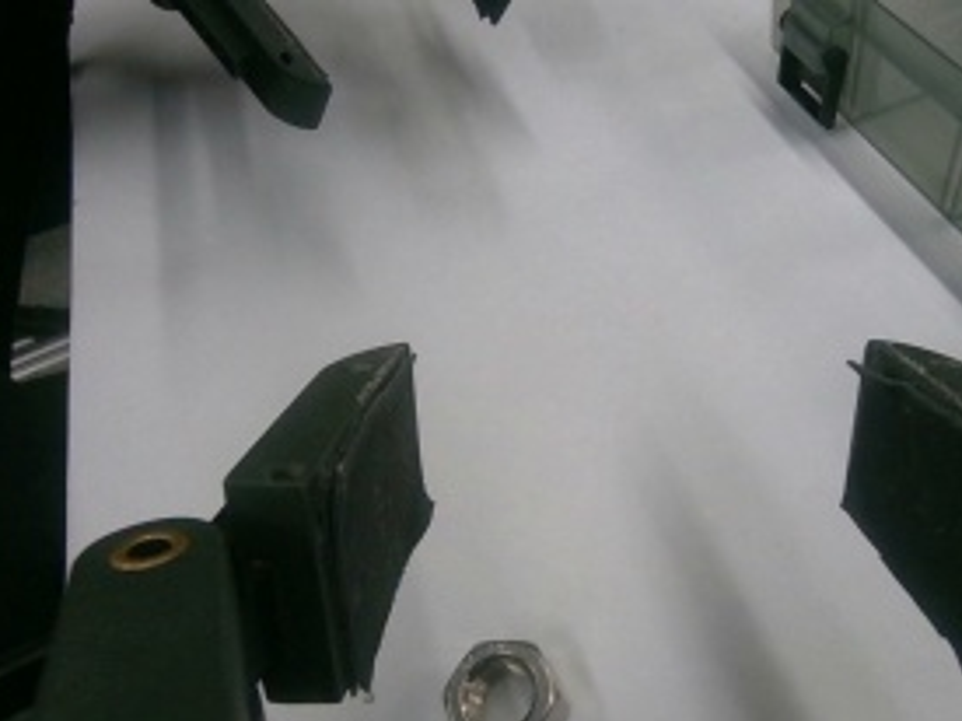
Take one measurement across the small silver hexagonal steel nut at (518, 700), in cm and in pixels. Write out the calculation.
Physical size ~ 2.3 cm
Edge pixels: (446, 700), (564, 700)
Size in pixels = 564 - 446 = 118 px
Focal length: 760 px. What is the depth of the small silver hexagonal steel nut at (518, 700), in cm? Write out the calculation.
Distance = focal length * physical size / size in pixels = 760 * 2.3 / 118 = 14.8 cm
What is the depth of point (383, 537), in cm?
8.8
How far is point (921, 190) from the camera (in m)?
0.21
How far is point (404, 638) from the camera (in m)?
0.17
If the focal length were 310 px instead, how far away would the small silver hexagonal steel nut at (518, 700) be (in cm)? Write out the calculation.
Distance = focal length * physical size / size in pixels = 310 * 2.3 / 118 = 6.0 cm
